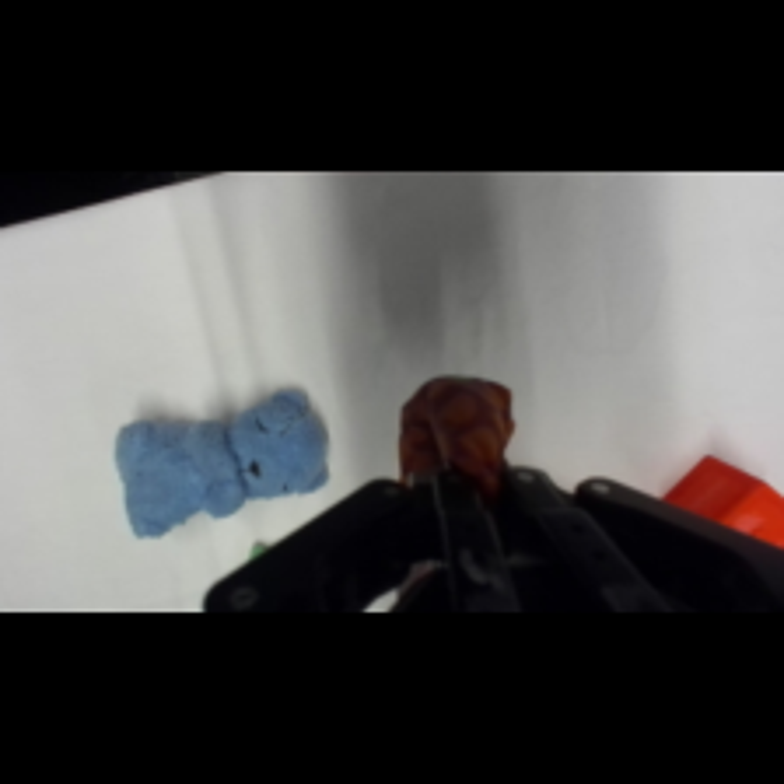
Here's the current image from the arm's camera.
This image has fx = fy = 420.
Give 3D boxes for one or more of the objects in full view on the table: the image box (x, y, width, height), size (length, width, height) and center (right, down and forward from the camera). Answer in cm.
1. blue teddy bear: [116, 392, 213, 147]; [13.9, 7.7, 5.9]; [-11.8, 4.8, 30.6] cm

